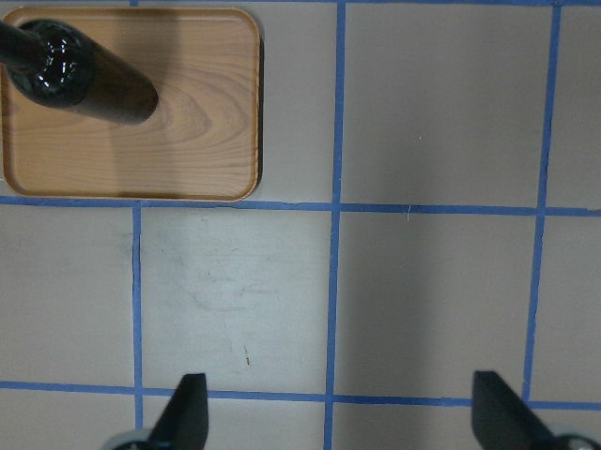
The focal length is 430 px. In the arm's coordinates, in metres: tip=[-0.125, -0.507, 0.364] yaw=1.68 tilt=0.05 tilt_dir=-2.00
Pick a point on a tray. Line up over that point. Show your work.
Tray: pixel (194, 150)
Where the gripper would land: (325, 249)
Error right in the picture ≈ -0.155 m
Error up in the picture ≈ 0.121 m
Picture right, in the arm's axes = (cos(yaw), sin(yaw)) = (cos(1.68), sin(1.68)) = (-0.109, 0.994)
Picture up, in the arm's axes = (-sin(yaw), cos(yaw)) = (-0.994, -0.109)
Move = error right * picture right + error up * picture up = -0.155 * (-0.109, 0.994) + 0.121 * (-0.994, -0.109) = (-0.103, -0.167) m
Target = tip + move = (-0.125, -0.507) + (-0.103, -0.167) = (-0.228, -0.674) m
Length of the move = sqrt((-0.103)^2 + (-0.167)^2) = 0.196 m
Lined up to begin with (within 0.02 m)? 0.196 >= 0.02, so no
